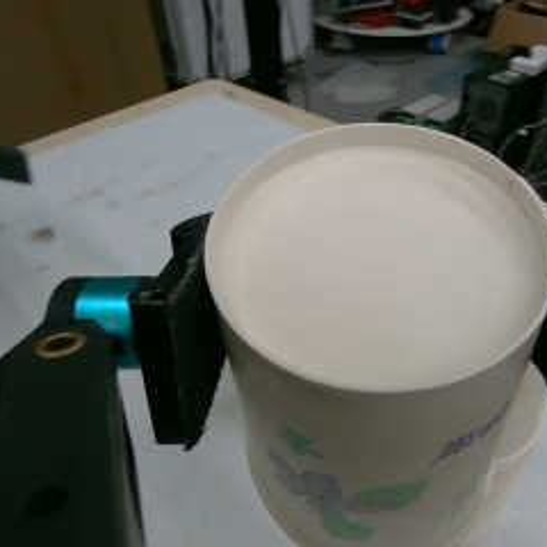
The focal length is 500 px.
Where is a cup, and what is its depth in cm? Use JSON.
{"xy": [381, 245], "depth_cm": 8.7}
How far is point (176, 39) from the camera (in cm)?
203.5
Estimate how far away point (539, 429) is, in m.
0.207
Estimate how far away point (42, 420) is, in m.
0.055
